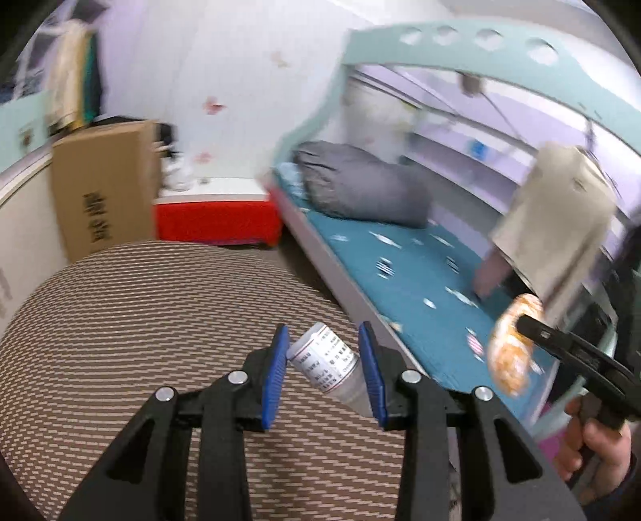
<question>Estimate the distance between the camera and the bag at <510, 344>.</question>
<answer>The distance between the camera and the bag at <510, 344> comes out to 16.8 cm.</answer>
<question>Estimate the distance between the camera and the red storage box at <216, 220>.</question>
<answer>The distance from the camera to the red storage box at <216, 220> is 134.7 cm.</answer>
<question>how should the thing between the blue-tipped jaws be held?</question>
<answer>gently, without squeezing too hard</answer>
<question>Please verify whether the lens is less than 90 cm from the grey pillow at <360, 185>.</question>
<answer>No.</answer>
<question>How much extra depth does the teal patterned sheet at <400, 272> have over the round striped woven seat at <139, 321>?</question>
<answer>In this image, the teal patterned sheet at <400, 272> is behind the round striped woven seat at <139, 321> by roughly 82.4 cm.</answer>
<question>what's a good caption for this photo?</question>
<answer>gripper at work in a bedroom</answer>
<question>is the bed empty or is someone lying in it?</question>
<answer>nobody is lying in the bed.</answer>
